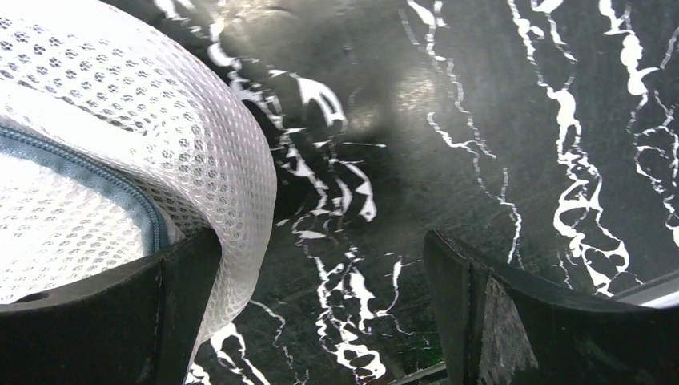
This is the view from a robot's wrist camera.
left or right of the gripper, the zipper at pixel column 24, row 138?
left
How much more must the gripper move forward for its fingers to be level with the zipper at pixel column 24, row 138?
roughly 0.9 centimeters
